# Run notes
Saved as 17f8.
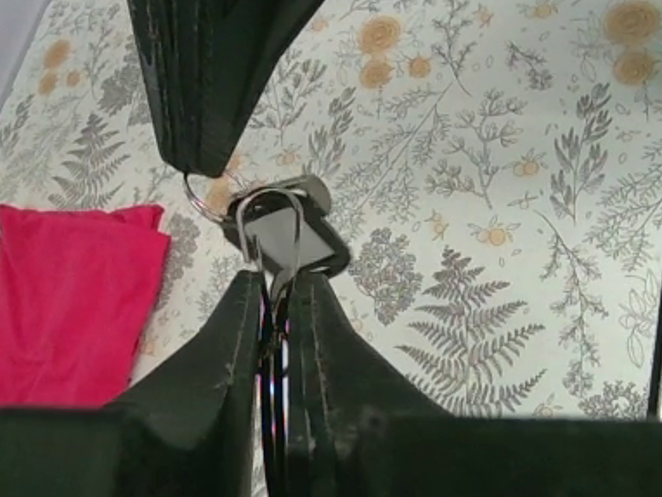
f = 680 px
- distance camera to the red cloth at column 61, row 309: 0.607 m
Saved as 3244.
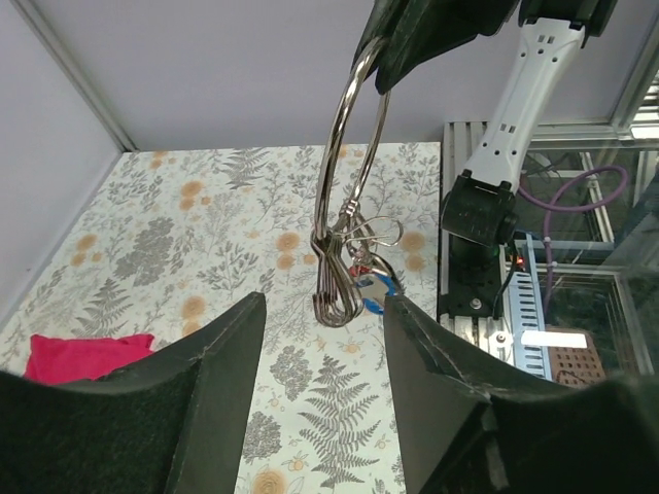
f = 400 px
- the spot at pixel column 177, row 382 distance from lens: 0.070 m
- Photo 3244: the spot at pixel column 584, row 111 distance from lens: 0.709 m
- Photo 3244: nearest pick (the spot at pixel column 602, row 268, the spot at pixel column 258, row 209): the spot at pixel column 602, row 268
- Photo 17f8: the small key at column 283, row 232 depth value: 0.161 m
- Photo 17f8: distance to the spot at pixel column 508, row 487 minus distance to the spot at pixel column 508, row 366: -0.431 m
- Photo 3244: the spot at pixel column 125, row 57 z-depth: 0.769 m
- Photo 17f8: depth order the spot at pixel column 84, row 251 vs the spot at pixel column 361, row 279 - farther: the spot at pixel column 84, row 251
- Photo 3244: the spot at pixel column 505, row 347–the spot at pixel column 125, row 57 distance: 0.839 m
